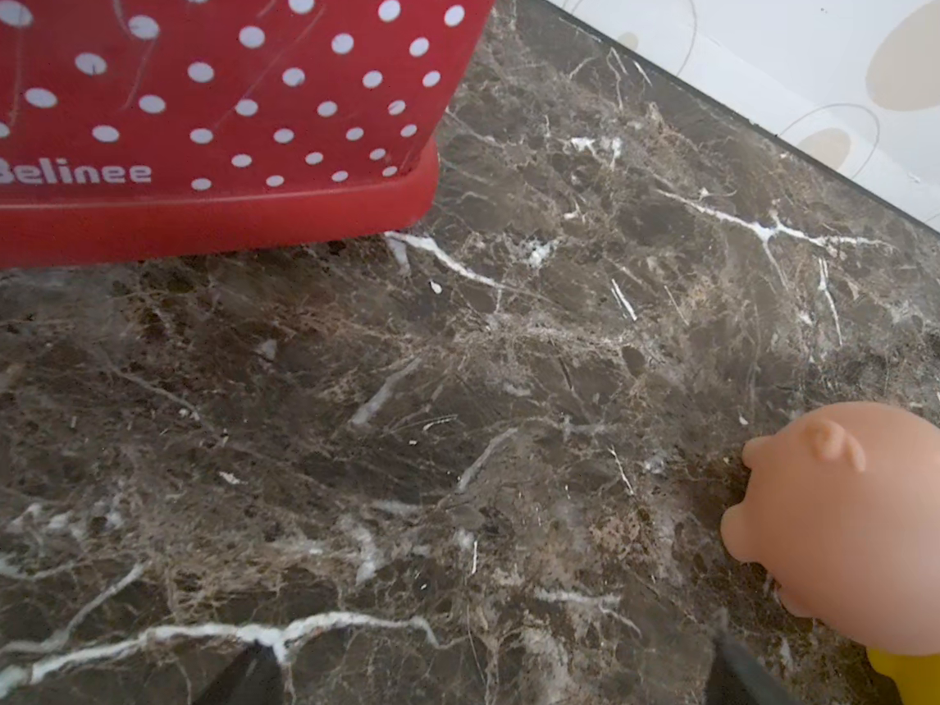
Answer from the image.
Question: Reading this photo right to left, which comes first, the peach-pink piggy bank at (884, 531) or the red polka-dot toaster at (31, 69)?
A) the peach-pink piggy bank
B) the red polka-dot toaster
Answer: A)

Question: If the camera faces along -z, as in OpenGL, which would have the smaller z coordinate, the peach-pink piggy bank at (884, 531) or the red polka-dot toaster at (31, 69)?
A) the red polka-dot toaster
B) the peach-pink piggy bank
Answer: B)

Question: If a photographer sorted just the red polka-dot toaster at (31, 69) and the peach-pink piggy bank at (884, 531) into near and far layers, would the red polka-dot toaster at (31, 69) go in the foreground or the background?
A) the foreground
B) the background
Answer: A)

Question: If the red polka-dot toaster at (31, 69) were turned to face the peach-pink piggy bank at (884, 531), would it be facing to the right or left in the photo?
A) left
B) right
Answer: B)

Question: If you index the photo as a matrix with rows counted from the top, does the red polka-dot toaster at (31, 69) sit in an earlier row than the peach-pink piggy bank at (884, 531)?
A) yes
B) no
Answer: A)

